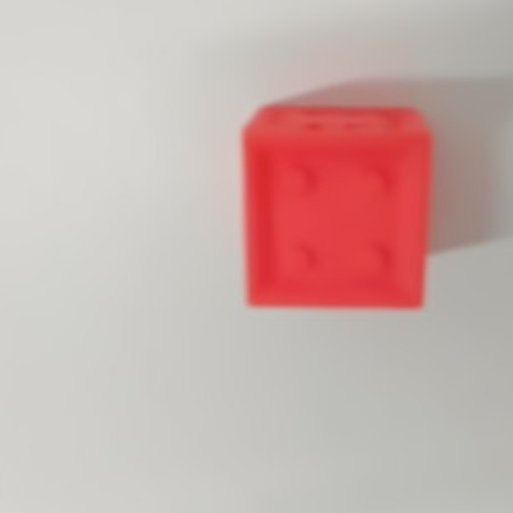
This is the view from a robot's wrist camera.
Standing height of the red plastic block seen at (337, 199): 5.3 centimeters
